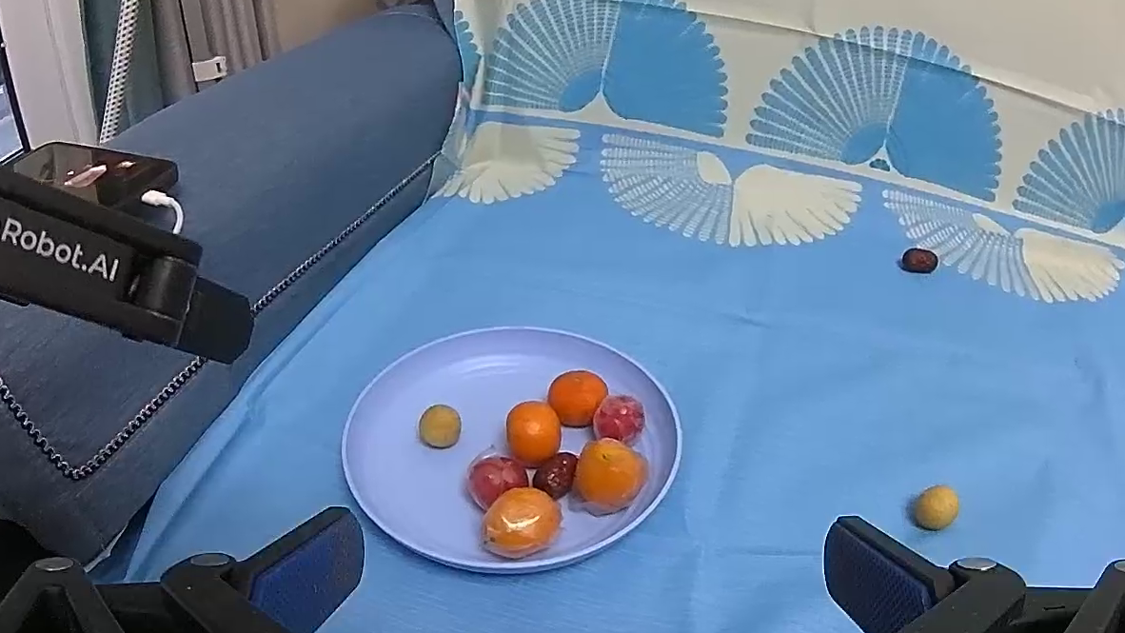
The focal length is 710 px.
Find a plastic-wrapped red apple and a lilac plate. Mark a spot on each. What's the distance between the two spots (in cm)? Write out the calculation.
Plastic-wrapped red apple: pixel (492, 475), depth ≈ 37.6 cm
Lilac plate: pixel (407, 484), depth ≈ 39.9 cm
Difference in the image plane ≈ 5.5 cm
Depth difference = 39.9 − 37.6 = 2.3 cm
Straight-line distance = √(difference in the image plane² + depth difference²) = √(5.5² + 2.3²) = 6.0 cm
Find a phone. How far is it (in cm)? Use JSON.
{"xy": [111, 178], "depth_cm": 37.2}
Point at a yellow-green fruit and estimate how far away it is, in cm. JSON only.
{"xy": [439, 424], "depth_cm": 41.9}
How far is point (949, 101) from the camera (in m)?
0.638
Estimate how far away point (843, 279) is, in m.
0.581
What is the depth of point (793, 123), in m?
0.694
